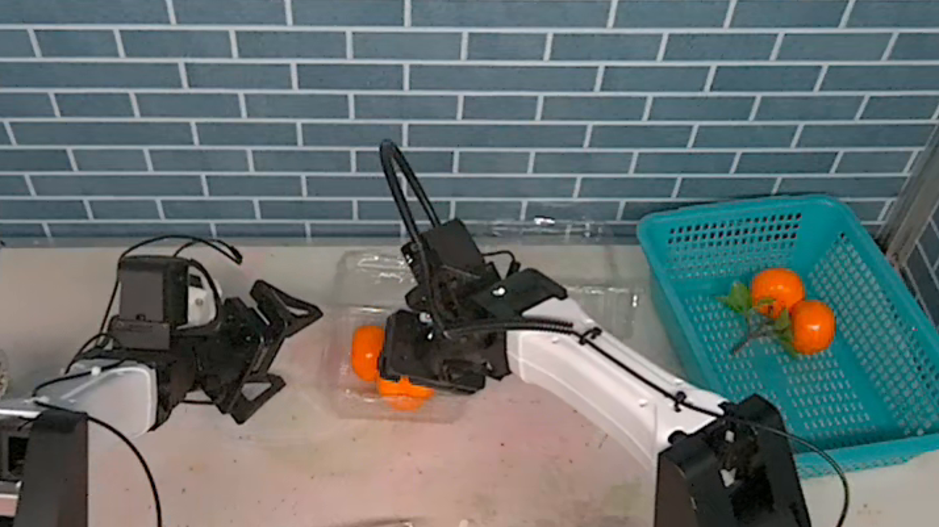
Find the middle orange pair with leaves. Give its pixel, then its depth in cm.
(773, 292), 112.9 cm
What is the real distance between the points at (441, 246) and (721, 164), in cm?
50.8
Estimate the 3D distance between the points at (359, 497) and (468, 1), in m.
0.53
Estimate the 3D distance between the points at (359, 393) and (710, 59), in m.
0.53
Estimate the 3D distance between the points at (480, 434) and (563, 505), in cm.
11.7
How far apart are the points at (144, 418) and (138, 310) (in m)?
0.12
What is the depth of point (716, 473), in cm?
62.6
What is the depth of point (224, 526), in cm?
98.2
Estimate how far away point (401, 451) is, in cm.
104.6
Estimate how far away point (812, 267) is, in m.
1.17
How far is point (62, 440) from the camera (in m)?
0.56
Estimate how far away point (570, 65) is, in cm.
106.4
